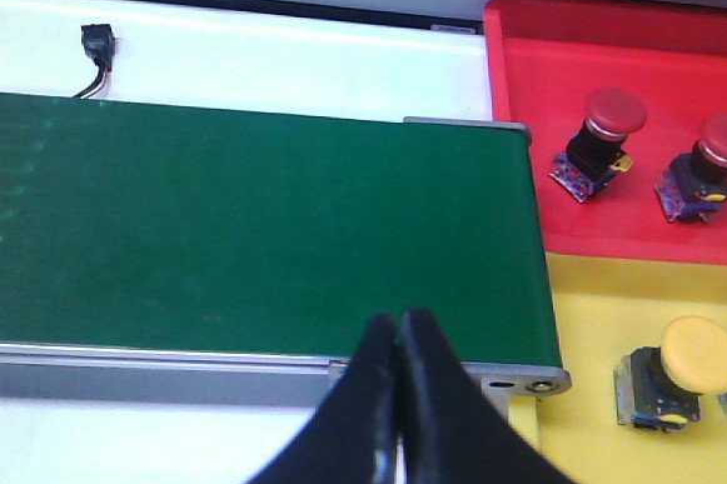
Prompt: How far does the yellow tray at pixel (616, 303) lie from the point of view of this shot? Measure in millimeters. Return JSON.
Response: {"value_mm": 383}

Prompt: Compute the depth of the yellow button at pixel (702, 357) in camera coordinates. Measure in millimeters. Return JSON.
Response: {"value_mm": 287}

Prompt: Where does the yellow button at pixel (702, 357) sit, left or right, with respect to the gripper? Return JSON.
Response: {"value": "right"}

